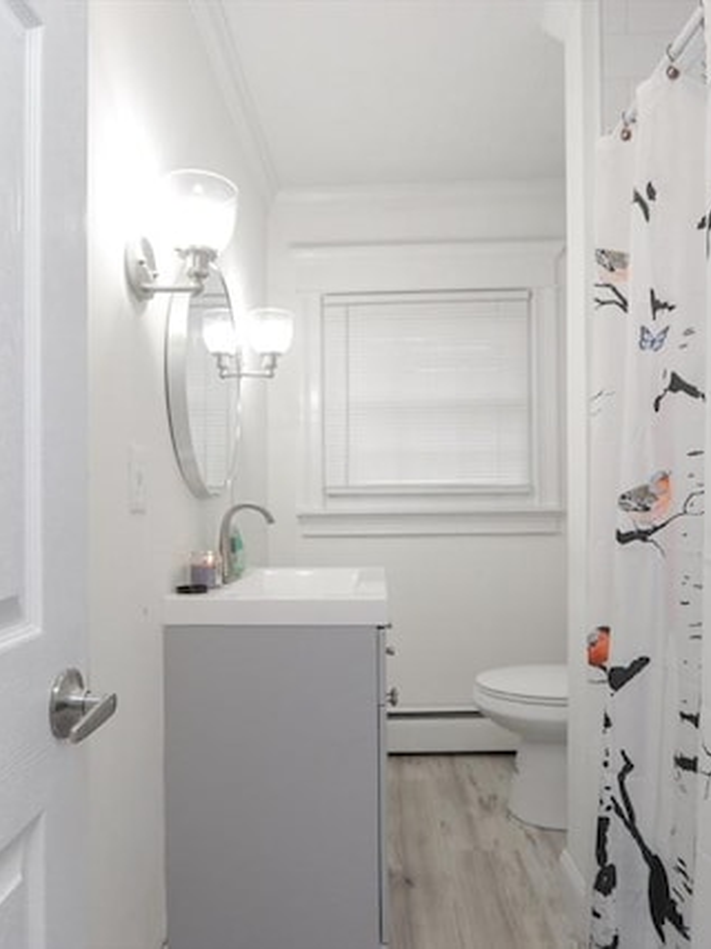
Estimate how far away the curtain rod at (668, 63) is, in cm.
125.0
